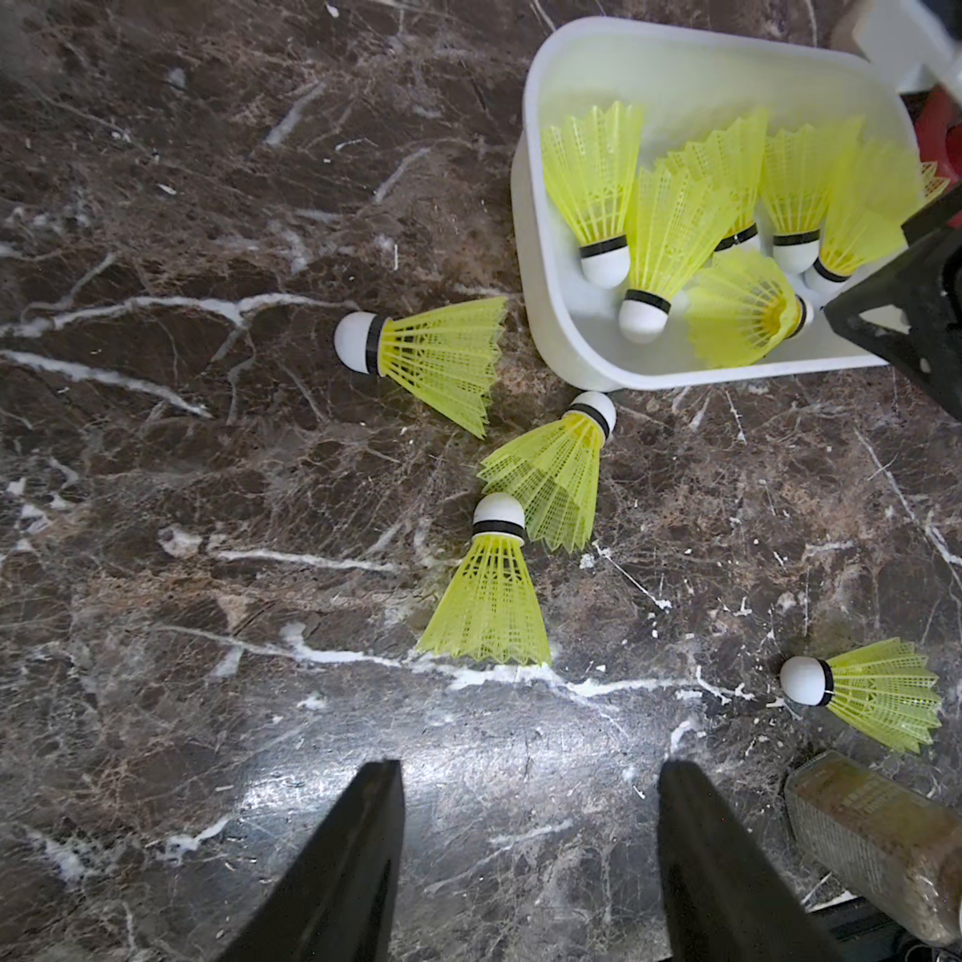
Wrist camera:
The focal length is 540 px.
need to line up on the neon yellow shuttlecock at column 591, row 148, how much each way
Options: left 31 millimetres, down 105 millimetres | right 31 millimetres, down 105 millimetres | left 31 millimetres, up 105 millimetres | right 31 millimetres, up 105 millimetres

right 31 millimetres, up 105 millimetres

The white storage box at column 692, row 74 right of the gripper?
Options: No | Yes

Yes

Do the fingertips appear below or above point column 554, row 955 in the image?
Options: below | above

above

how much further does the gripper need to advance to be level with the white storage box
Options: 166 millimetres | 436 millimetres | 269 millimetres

269 millimetres

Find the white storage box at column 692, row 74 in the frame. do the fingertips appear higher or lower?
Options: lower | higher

lower

